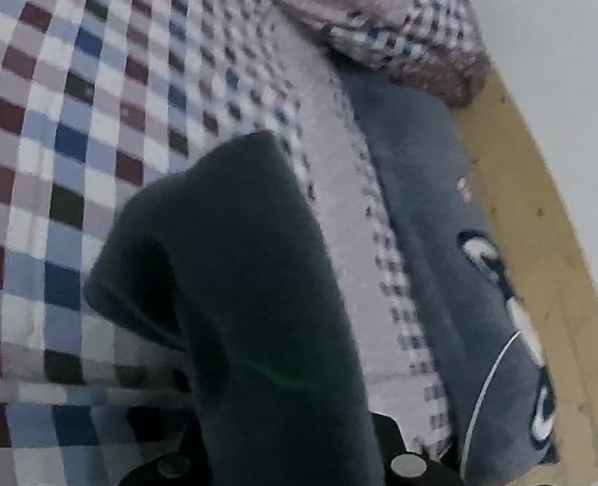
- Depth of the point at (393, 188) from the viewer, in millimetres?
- 953 mm.
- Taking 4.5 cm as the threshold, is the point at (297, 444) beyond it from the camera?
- Yes.
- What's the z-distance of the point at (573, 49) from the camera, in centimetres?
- 115.5 cm.
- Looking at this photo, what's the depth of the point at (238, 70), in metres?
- 0.551 m.
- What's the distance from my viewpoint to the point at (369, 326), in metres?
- 0.662 m.
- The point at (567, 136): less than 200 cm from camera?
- Yes.
